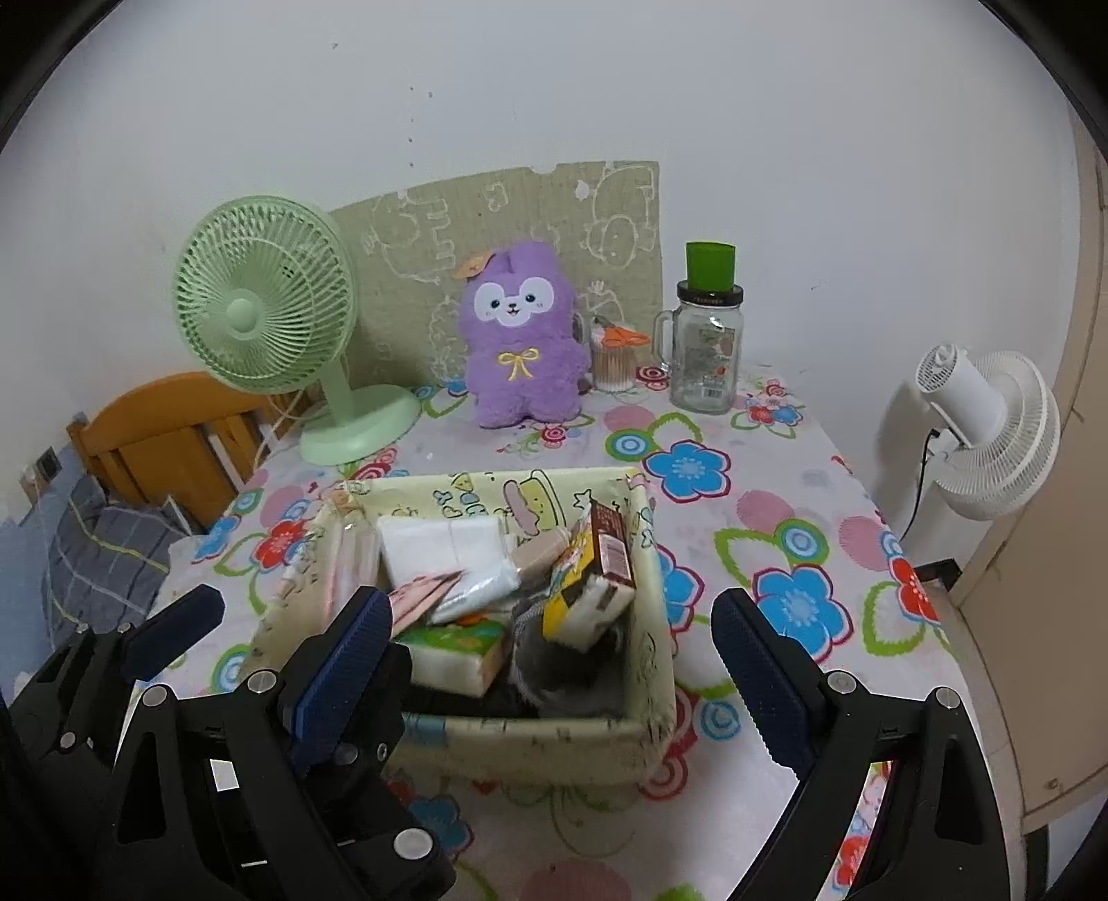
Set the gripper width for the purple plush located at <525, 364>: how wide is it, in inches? approximately 5 in
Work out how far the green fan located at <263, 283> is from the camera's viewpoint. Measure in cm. approximately 29 cm
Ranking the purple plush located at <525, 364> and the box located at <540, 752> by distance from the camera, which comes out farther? the purple plush
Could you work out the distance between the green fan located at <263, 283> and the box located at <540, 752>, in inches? approximately 16 in
